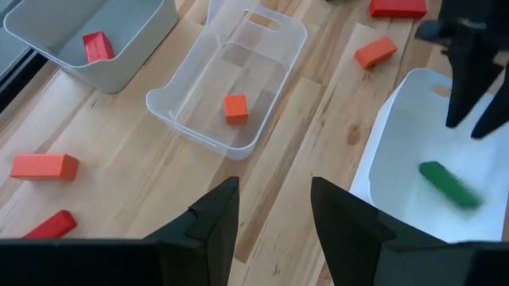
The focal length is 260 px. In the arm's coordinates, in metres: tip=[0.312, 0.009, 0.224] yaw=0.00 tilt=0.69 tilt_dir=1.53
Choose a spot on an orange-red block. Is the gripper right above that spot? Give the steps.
Orange-red block: pixel (235, 107)
Where the gripper would land: (260, 222)
Error right in the image ≈ -0.032 m
Error up in the image ≈ 0.146 m
Image right, in the arm's axes = (cos(yaw), sin(yaw)) = (cos(0.00), sin(0.00)) = (1.000, 0.000)
Image up, in the arm's axes = (-sin(yaw), cos(yaw)) = (0.000, 1.000)
Move = error right * image right + error up * image up = -0.032 * (1.000, 0.000) + 0.146 * (0.000, 1.000) = (-0.032, 0.146) m
Goal = tip + move = (0.312, 0.009) + (-0.032, 0.146) = (0.280, 0.155) m
Length of the move = sqrt((-0.032)^2 + 0.146^2) = 0.149 m
Lined up (within 0.02 m)? 0.149 >= 0.02, so no
